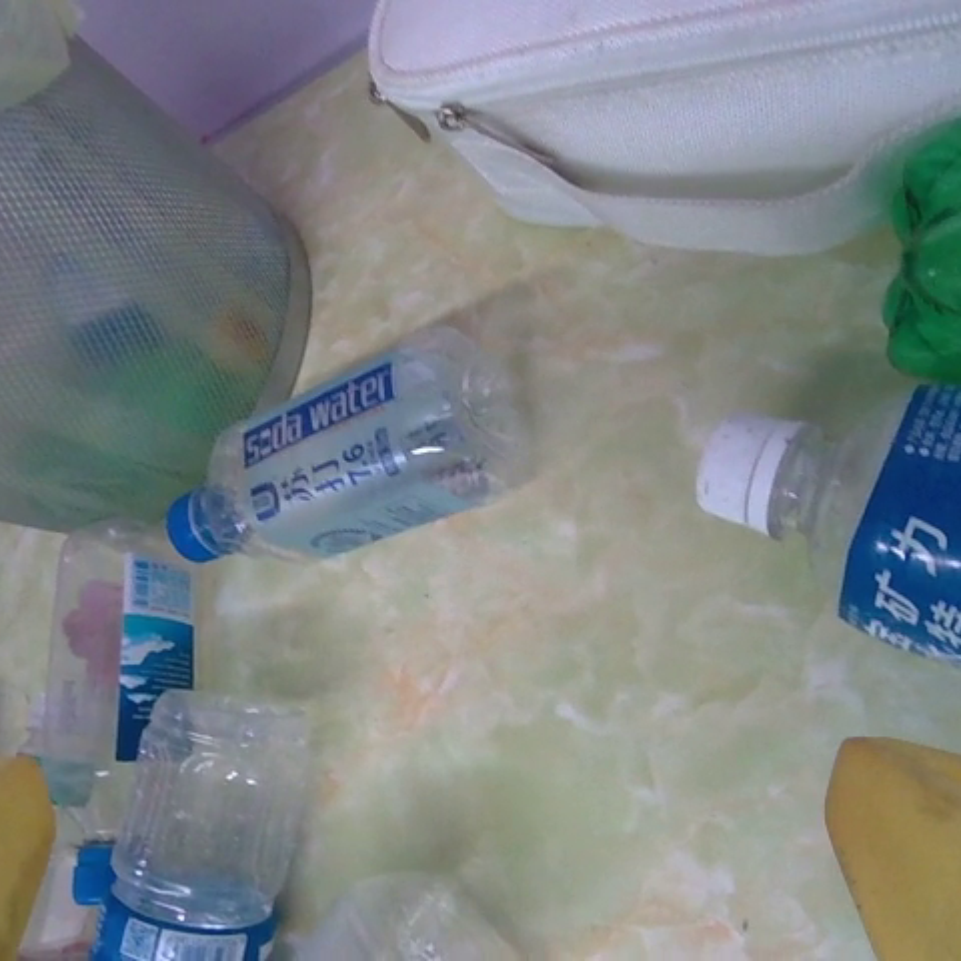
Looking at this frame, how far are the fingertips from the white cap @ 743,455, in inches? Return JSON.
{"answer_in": 5.7}

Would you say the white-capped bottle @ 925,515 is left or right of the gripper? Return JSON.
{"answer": "right"}

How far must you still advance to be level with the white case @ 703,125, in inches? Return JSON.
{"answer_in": 6.8}

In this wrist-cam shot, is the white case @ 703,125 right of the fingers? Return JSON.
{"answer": true}

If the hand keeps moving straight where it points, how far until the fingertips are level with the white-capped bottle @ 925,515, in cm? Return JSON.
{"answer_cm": 7.5}

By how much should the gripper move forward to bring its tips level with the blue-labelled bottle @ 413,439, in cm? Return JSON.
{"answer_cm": 17.5}

